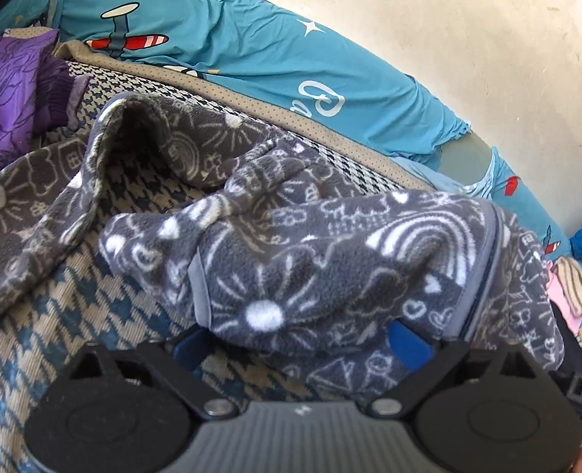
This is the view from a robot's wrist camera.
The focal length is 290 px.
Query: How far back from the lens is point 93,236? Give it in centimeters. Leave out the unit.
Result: 15.1
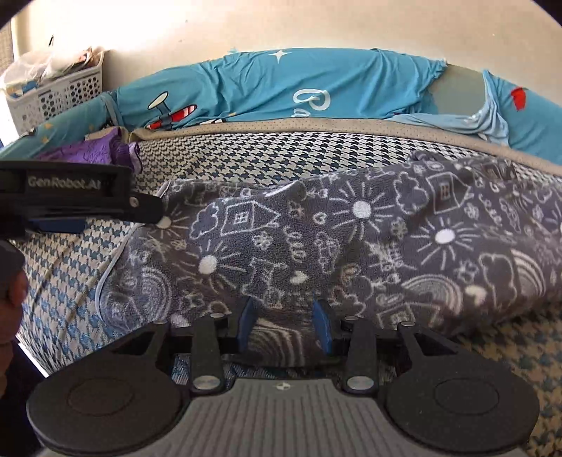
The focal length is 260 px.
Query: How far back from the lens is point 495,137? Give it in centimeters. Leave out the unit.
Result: 37.2
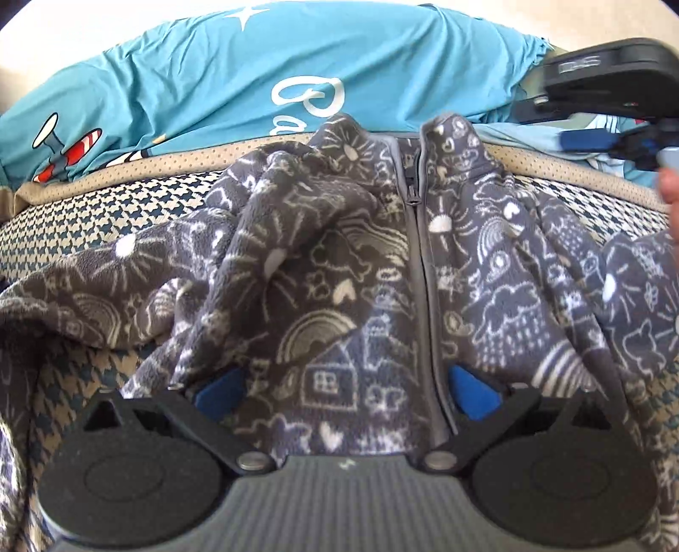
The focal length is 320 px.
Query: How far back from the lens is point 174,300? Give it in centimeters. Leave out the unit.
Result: 14.1
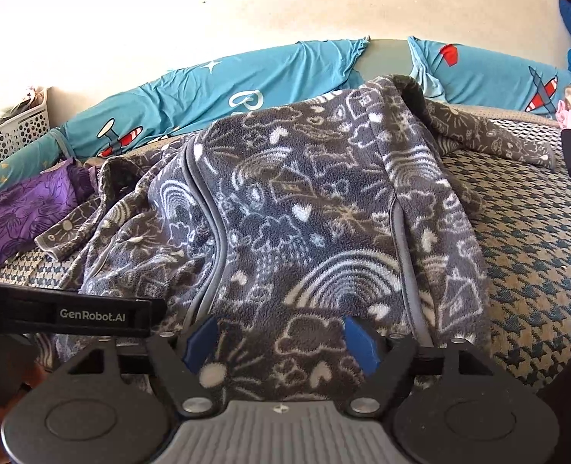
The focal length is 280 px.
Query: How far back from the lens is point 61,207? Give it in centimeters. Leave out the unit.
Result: 35.9
